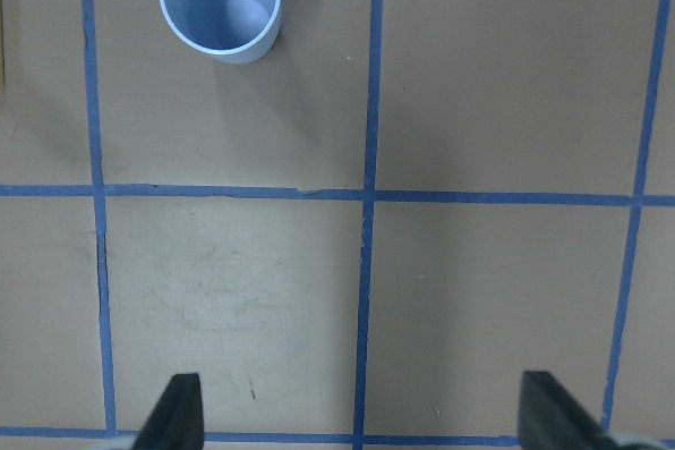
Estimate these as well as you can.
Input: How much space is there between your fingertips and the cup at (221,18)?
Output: About 0.376 metres straight-line.
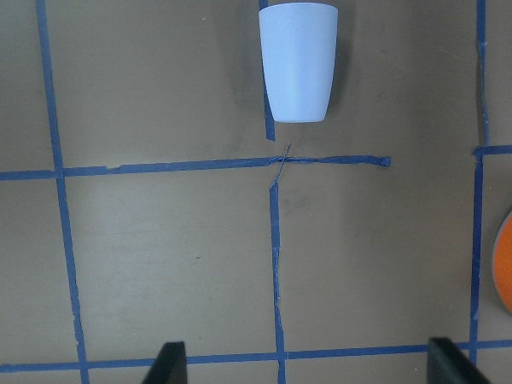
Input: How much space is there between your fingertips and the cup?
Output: About 0.298 metres straight-line.
